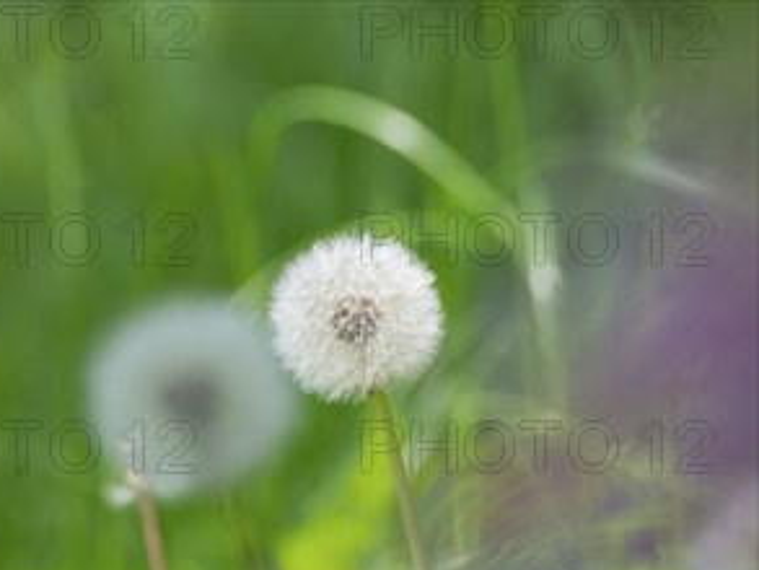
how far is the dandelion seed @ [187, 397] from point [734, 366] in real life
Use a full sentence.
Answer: Going straight from point [734, 366] to the dandelion seed @ [187, 397] covers 0.145 m.
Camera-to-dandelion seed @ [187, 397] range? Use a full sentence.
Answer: Measured from the camera, the dandelion seed @ [187, 397] is 0.779 m away.
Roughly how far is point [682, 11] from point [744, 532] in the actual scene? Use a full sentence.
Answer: The vector from point [682, 11] to point [744, 532] has a length of 0.428 m.
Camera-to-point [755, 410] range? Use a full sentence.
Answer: In camera coordinates, point [755, 410] has a depth of 0.670 m.
